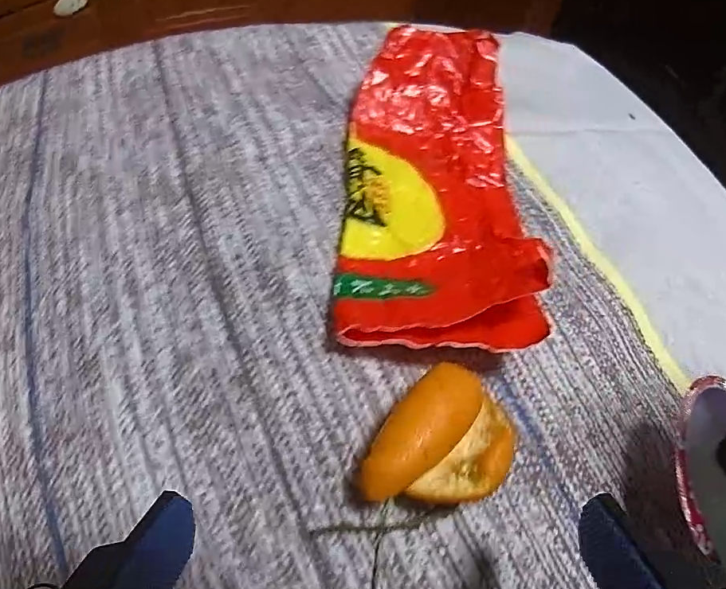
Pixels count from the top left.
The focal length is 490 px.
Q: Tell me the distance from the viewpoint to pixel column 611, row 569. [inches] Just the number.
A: 3.2
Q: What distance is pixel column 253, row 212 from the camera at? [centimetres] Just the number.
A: 19.8
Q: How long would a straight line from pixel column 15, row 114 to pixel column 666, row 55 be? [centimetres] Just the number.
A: 90.8
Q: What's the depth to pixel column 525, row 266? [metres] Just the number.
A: 0.162
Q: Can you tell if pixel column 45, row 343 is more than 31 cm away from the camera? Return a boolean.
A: false
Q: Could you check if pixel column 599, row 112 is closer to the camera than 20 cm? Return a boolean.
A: false
